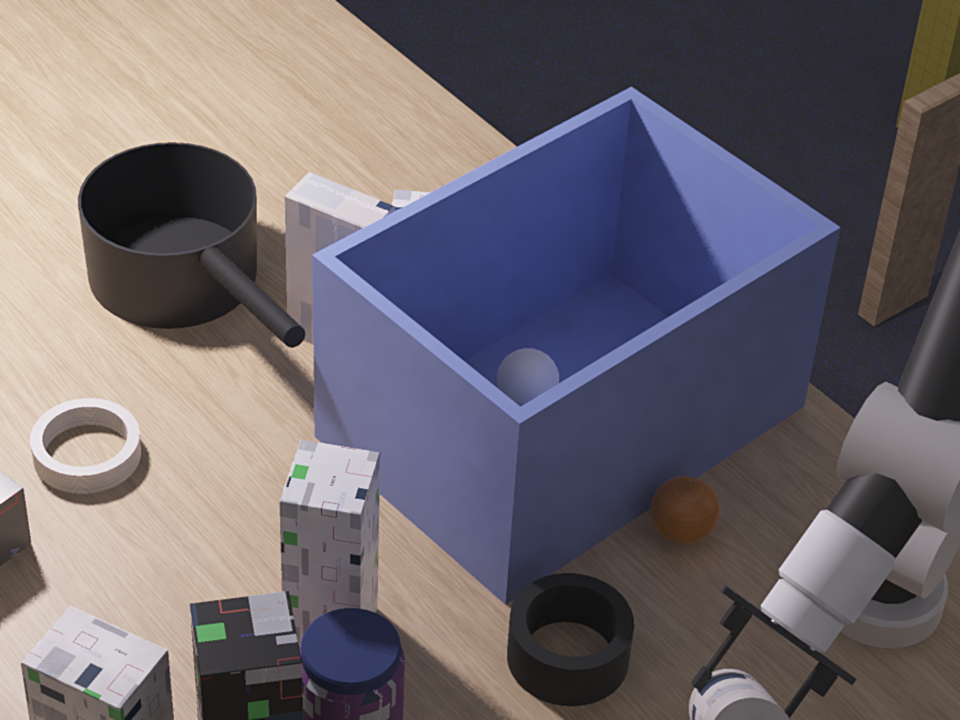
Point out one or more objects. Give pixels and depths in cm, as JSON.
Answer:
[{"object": "ball", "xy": [526, 375], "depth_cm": 200.3}, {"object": "box", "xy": [330, 531], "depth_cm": 174.3}]

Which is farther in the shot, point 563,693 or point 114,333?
point 114,333

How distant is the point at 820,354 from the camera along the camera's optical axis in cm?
340.5

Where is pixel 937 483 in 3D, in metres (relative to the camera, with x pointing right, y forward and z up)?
(0.328, 1.608, -0.089)

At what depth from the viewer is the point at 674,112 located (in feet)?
12.56

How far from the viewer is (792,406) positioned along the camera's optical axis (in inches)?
82.21

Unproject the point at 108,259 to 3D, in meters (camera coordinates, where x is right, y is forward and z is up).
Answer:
(-0.349, 2.103, 0.094)

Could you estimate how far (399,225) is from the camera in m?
1.94

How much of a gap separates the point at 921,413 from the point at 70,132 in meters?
1.08

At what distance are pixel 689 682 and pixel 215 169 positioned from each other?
2.356ft

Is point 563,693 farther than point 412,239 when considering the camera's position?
No

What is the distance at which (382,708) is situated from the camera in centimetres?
172.3

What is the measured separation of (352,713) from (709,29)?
8.223 ft

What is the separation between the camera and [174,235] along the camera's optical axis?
2.24 metres

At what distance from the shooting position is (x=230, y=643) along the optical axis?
5.222 ft

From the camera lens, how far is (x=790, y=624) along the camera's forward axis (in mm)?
1627

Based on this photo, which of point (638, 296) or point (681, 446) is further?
point (638, 296)

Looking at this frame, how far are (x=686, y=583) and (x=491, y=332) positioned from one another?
0.34 m
